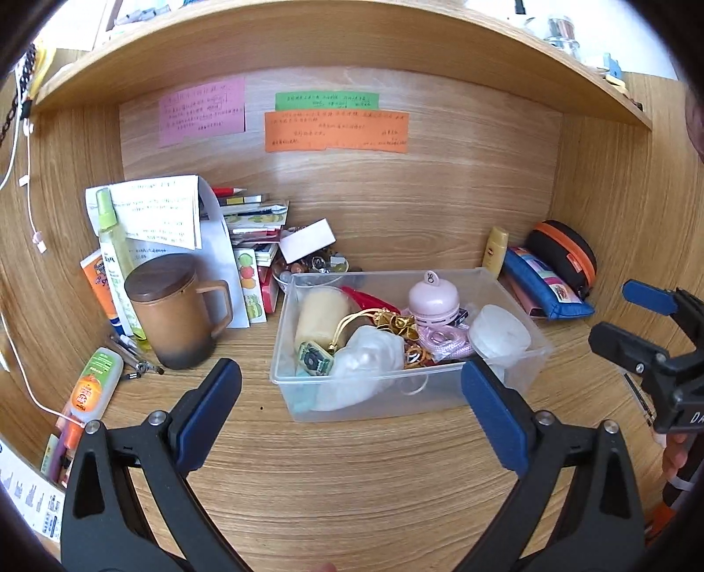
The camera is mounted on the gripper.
The lidded brown mug at [176, 312] closer than 12 centimeters to the lens? (yes/no)
Answer:
no
Compare the depth of point [144, 150] and the white bag at [374, 359]. Which is farther? Reply in plain English.
Answer:
Farther: point [144, 150]
I'd like to know the distance between point [161, 237] and the pink round gadget at [434, 301]. Reply in plain English.
Answer:
30.0 centimeters or so.
Pick the farther one: the white lidded tub at [500, 335] or the cream cylinder at [319, 314]. Reply in plain English.
Answer:
The cream cylinder lies farther out.
Is the pink round gadget at [434, 301] nearer to the camera than the blue pencil case at [545, 285], or the other way round? Reply in plain English.
Answer:
The pink round gadget is closest.
Tell me the distance between the cream cylinder at [319, 314] and the white lidded tub at [500, 335]. Reply in plain English.
Answer:
Best guess: 18.4 centimeters.
What is the distance between the camera and point [521, 295]? Reply in plain English.
Answer:
That's 39.8 centimeters.
Tell me how far into the scene point [339, 357] sits, measured from the camera. Reply in plain English.
Answer:
The camera is 21.5 centimeters from point [339, 357].
